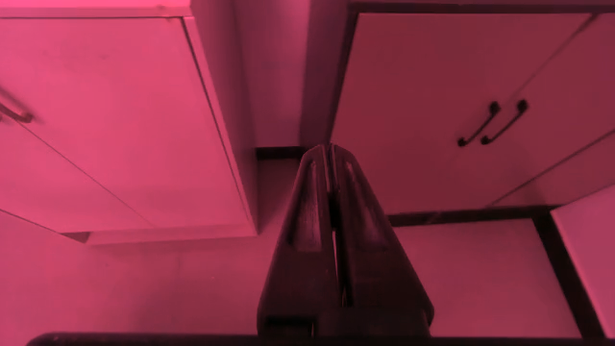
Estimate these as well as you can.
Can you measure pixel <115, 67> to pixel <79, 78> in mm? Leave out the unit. 60
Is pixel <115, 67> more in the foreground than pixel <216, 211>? Yes.
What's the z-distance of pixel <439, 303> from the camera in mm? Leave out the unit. 1098
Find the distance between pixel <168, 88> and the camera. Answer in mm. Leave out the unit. 461
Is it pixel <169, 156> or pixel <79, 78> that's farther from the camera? pixel <169, 156>
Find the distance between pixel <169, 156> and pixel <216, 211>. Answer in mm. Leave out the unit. 294
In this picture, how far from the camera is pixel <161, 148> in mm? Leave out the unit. 595
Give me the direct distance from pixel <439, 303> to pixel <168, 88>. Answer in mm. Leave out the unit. 1102
